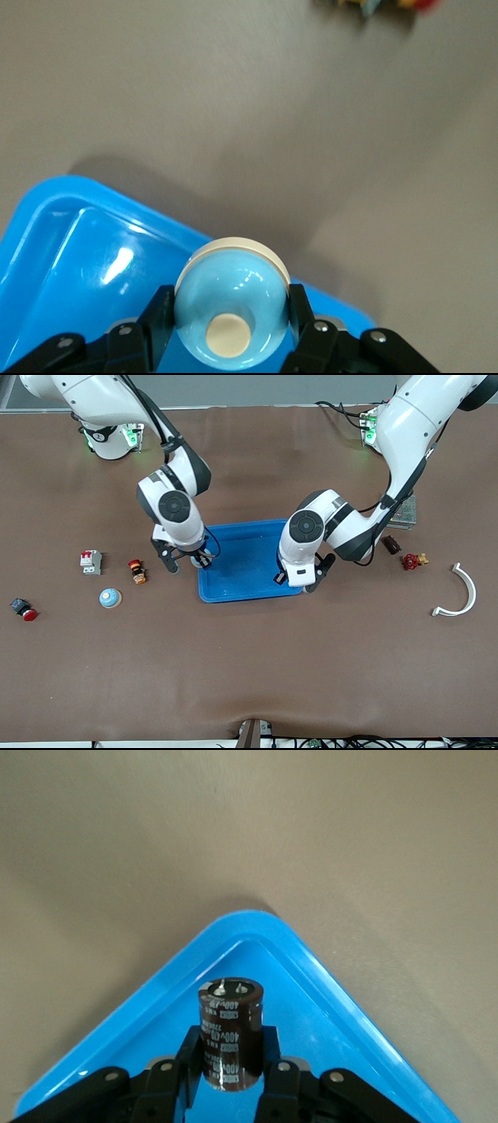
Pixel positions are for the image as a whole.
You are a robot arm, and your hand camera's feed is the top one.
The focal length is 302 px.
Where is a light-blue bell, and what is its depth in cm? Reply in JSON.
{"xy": [231, 299], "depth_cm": 13.0}
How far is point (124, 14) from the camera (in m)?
0.201
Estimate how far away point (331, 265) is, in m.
0.236
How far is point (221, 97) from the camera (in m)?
0.213
